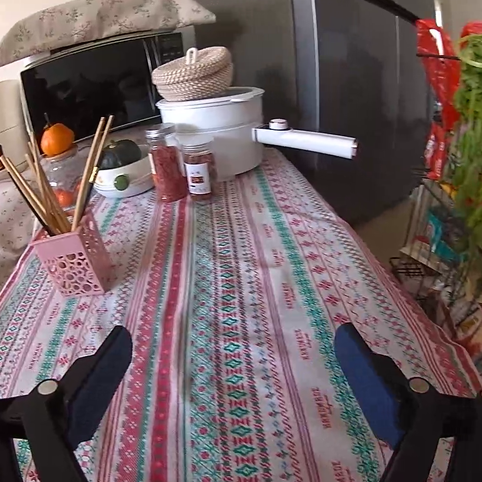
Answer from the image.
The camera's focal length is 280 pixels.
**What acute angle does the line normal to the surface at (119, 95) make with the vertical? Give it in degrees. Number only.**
86

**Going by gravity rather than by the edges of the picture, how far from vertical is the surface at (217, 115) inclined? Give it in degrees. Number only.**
4

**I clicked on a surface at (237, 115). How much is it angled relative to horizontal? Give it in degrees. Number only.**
81

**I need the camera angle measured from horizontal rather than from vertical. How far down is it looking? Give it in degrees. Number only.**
34

